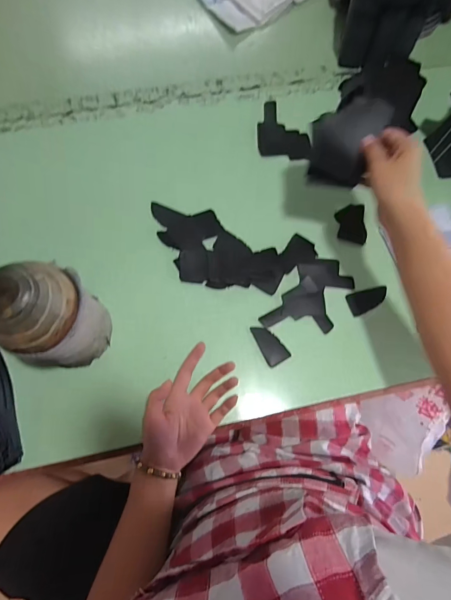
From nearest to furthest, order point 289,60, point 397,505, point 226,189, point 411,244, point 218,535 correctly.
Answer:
point 218,535
point 411,244
point 397,505
point 226,189
point 289,60

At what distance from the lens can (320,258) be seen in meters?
0.551

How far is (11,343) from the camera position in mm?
358

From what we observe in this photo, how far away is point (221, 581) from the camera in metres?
0.236

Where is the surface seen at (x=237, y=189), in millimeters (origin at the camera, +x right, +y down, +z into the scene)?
(22, -170, 606)

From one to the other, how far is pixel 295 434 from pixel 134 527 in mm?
251

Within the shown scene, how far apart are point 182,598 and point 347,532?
0.131 m

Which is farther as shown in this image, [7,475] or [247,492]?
[7,475]

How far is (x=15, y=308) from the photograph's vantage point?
1.123ft

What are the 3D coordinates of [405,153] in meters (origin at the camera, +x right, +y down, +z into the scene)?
(0.200, -0.156, 0.411)

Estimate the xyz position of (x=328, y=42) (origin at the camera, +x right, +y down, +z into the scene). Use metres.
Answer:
(0.184, -0.438, 0.687)

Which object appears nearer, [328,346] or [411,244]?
[411,244]

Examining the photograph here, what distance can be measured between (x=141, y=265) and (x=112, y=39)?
0.398 m

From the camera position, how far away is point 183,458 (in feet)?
1.410

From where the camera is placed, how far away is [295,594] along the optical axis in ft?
0.656

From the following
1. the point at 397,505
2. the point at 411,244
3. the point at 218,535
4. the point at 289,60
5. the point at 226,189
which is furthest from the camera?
the point at 289,60

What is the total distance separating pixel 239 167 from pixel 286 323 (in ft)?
0.882

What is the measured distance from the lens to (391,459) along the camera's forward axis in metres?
0.911

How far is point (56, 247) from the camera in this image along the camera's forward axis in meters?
0.560

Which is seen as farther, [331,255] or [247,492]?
[331,255]

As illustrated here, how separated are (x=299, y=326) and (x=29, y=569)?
501 millimetres

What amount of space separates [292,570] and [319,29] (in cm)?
81.7

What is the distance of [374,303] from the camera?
1.752 ft
